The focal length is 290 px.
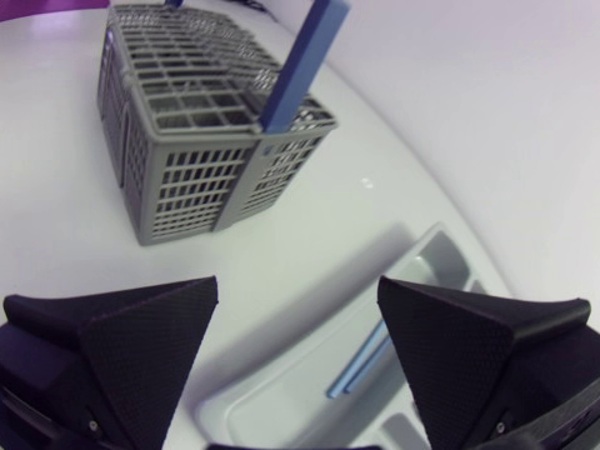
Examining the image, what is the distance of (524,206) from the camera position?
1.538ft

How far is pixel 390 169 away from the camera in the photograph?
496 millimetres

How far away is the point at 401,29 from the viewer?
0.539 m

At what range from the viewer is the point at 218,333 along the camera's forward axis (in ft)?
0.642

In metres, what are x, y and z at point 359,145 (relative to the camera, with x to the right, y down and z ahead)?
(0.106, -0.141, 0.485)

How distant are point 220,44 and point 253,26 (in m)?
0.571

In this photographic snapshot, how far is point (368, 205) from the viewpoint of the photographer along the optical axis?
390 mm

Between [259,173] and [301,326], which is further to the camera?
[301,326]

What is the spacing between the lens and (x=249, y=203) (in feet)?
0.777

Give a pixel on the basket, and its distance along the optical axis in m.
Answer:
[206,138], 0.142 m

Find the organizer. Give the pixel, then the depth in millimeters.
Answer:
[286,388], 193 millimeters

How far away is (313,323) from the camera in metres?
0.241

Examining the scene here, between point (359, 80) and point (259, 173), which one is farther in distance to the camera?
point (359, 80)

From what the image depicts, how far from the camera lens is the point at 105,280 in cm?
17.0

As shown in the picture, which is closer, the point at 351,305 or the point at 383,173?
the point at 351,305

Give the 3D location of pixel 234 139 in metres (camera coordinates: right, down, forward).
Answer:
(-0.037, -0.048, 0.153)

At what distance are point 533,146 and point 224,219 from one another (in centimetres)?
59.6

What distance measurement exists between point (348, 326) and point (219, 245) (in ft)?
0.458

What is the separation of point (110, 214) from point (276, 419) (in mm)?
207
